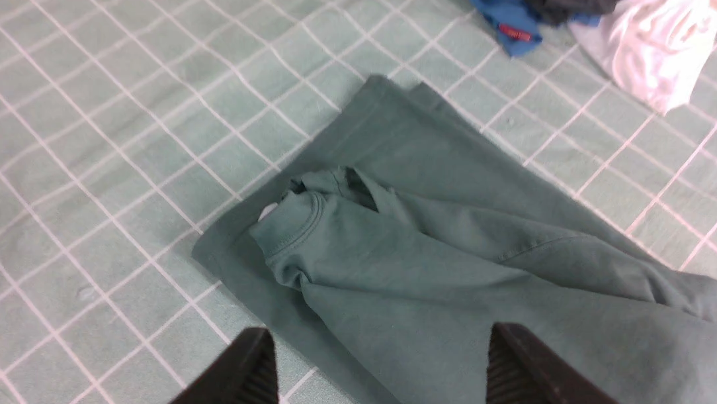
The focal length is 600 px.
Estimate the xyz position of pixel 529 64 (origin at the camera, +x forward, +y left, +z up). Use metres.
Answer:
(0.560, -0.159, 0.128)

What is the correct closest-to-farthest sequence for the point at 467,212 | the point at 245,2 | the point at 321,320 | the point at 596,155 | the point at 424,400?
the point at 424,400, the point at 321,320, the point at 467,212, the point at 596,155, the point at 245,2

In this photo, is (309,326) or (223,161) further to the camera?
(223,161)

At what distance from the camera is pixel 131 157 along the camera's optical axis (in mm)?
486

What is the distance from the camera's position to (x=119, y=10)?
56.4cm

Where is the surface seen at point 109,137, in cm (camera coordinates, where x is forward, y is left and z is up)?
(49.5, 20.3, 5.3)

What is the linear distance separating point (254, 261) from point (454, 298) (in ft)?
0.462

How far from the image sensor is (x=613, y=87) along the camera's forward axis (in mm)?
553

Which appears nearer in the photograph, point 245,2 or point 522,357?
point 522,357

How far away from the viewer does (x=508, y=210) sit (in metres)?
0.474

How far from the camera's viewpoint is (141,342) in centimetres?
41.1

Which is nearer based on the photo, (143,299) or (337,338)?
(337,338)

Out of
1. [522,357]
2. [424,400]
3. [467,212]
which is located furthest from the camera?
[467,212]

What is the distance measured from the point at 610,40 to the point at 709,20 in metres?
0.097

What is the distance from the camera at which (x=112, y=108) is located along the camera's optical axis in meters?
0.509

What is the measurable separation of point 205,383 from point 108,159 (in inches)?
17.13

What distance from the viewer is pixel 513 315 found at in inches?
15.78

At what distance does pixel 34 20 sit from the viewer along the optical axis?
55.3cm

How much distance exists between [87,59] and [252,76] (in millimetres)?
144

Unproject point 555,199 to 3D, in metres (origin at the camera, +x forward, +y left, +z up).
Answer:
(0.481, -0.158, 0.002)

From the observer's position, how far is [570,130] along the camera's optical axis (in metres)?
0.523

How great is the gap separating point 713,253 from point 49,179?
1.711 ft
